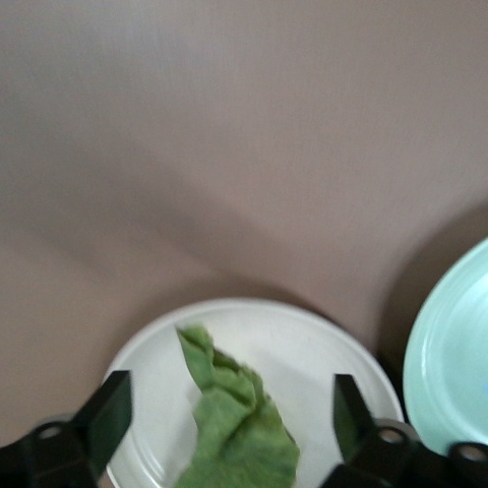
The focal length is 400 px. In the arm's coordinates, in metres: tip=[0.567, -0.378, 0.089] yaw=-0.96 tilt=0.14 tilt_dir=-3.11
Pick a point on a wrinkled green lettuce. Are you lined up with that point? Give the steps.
Wrinkled green lettuce: pixel (246, 449)
Going straight down, the gripper lands at: (251, 320)
Offset right in the image: about -0.004 m
Offset up in the image: about -0.086 m
Image right, in the arm's axes = (cos(yaw), sin(yaw)) = (cos(-0.96), sin(-0.96)) = (0.574, -0.819)
Image up, in the arm's axes = (-sin(yaw), cos(yaw)) = (0.819, 0.574)
Move = offset right * image right + offset up * image up = -0.004 * (0.574, -0.819) + (-0.086) * (0.819, 0.574) = (-0.073, -0.046) m
Goal = tip + move = (0.567, -0.378) + (-0.073, -0.046) = (0.494, -0.424) m
Length of the move = sqrt((-0.073)^2 + (-0.046)^2) = 0.086 m
Lined up (within 0.02 m)? 0.086 >= 0.02, so no
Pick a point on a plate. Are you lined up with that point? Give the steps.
Plate: pixel (287, 343)
Going straight down, the gripper lands at: (251, 320)
Offset right in the image: about 0.022 m
Offset up in the image: about -0.017 m
Image right, in the arm's axes = (cos(yaw), sin(yaw)) = (cos(-0.96), sin(-0.96)) = (0.574, -0.819)
Image up, in the arm's axes = (-sin(yaw), cos(yaw)) = (0.819, 0.574)
Move = offset right * image right + offset up * image up = 0.022 * (0.574, -0.819) + (-0.017) * (0.819, 0.574) = (-0.001, -0.028) m
Goal = tip + move = (0.567, -0.378) + (-0.001, -0.028) = (0.566, -0.406) m
Length of the move = sqrt((-0.001)^2 + (-0.028)^2) = 0.028 m
Lined up (within 0.02 m)? 0.028 >= 0.02, so no
